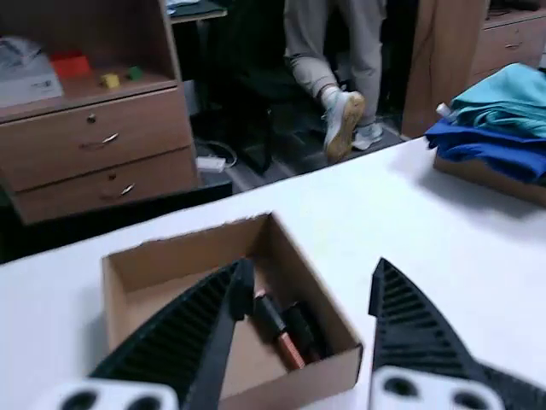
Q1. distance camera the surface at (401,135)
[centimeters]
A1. 162.8 centimeters

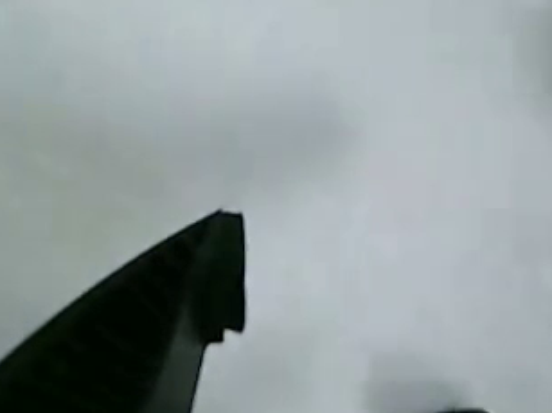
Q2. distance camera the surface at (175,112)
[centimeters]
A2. 16.1 centimeters

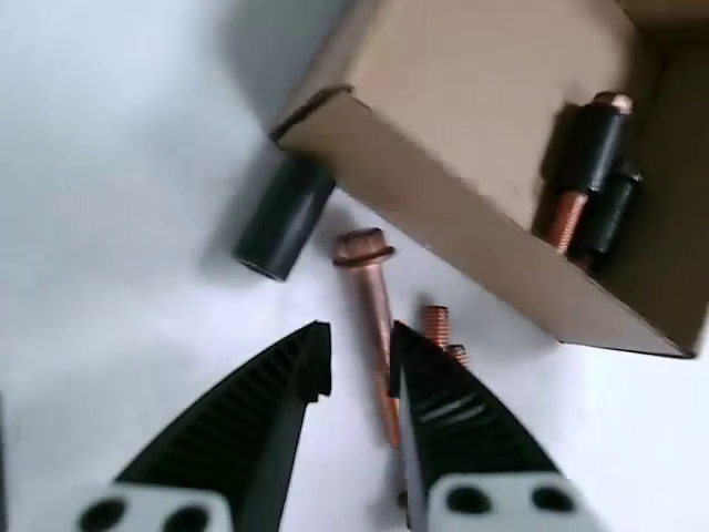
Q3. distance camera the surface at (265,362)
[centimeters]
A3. 11.3 centimeters

